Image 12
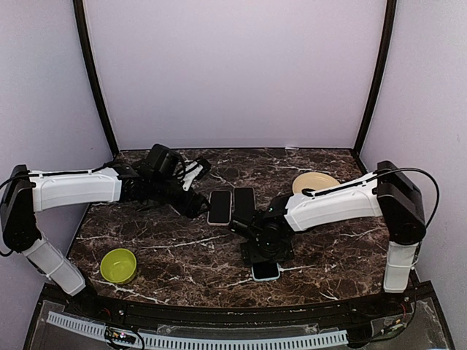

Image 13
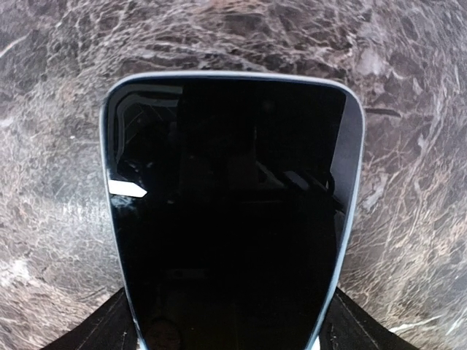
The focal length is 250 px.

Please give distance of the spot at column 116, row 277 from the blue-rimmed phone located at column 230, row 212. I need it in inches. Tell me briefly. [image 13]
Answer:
I'd say 2.3 in.
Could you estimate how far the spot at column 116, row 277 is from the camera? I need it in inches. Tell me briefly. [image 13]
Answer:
It's 3.6 in away.
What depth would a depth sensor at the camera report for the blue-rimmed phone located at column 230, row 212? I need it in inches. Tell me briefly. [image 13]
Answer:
It's roughly 3.0 in from the lens.
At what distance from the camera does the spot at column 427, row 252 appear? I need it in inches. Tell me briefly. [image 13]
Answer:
I'd say 3.7 in.
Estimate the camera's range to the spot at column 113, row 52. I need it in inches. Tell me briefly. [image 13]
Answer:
About 2.9 in from the camera.
